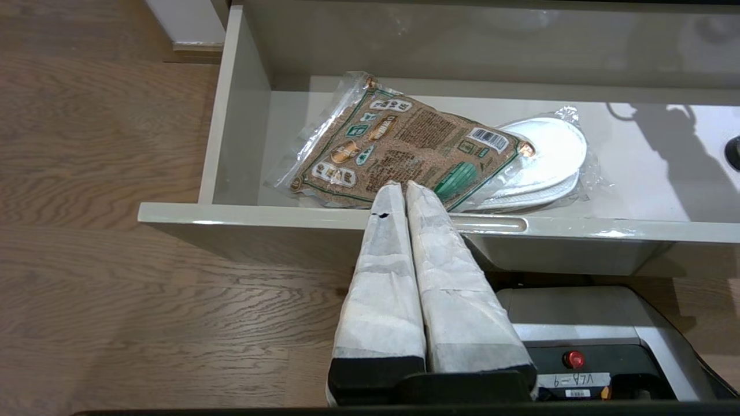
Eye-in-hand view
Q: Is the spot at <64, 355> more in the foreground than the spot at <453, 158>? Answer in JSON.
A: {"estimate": false}
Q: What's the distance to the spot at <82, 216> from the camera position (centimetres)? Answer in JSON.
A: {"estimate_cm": 90.8}
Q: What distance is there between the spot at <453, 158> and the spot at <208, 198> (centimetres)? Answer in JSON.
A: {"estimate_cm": 28.1}
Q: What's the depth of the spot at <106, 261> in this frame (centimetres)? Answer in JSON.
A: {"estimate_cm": 87.4}
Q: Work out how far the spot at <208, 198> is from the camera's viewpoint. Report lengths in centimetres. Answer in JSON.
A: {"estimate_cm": 36.6}
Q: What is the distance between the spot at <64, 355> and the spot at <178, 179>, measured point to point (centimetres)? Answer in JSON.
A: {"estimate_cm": 46.3}
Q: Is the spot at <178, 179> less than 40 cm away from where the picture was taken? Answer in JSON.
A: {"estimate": false}
